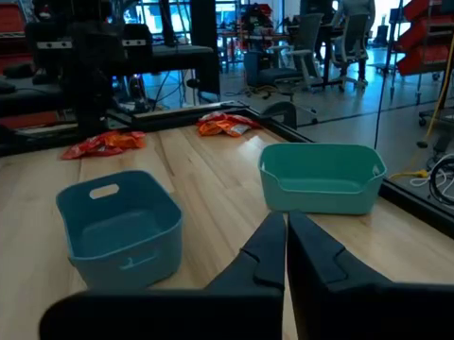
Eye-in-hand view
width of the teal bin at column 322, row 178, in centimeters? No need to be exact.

14 centimetres

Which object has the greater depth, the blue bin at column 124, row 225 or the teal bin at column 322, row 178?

the teal bin

